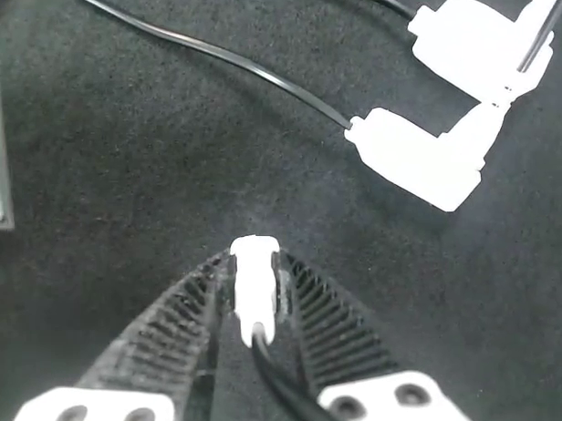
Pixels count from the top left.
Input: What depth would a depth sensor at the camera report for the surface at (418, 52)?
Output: 186 mm
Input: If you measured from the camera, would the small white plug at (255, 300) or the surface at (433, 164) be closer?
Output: the small white plug at (255, 300)
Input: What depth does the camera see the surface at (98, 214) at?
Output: 187 mm
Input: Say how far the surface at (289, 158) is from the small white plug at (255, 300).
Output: 88 mm
